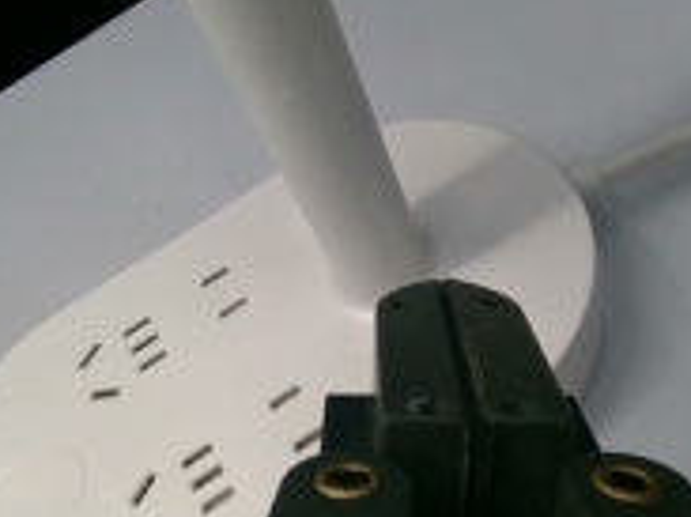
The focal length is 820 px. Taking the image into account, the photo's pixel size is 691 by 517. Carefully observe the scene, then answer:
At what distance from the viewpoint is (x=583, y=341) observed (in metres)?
0.183

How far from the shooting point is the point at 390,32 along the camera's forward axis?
0.994ft

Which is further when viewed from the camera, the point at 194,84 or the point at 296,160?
the point at 194,84

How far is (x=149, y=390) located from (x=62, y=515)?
35 mm

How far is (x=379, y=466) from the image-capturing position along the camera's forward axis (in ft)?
0.233

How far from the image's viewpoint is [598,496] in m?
0.067

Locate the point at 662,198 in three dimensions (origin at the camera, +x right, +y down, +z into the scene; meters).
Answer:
(0.088, -0.017, 0.226)

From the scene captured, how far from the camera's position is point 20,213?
30.9 cm

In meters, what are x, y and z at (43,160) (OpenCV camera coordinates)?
(-0.118, -0.038, 0.322)

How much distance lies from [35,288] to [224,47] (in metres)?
0.175

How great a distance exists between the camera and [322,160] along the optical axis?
0.159 meters

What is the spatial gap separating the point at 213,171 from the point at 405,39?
84 mm

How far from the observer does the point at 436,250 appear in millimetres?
201

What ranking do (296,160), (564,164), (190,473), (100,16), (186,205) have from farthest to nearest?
(100,16), (186,205), (564,164), (190,473), (296,160)

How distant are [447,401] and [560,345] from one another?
0.106m

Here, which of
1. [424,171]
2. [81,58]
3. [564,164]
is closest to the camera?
[424,171]

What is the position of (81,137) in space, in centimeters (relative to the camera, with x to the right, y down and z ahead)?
(-10.3, -4.7, 32.3)

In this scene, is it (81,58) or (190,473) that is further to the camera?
(81,58)

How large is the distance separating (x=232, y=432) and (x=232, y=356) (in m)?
0.020

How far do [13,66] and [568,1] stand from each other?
10.50 inches

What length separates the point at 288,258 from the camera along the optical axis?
0.214 m

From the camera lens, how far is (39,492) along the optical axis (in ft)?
0.643
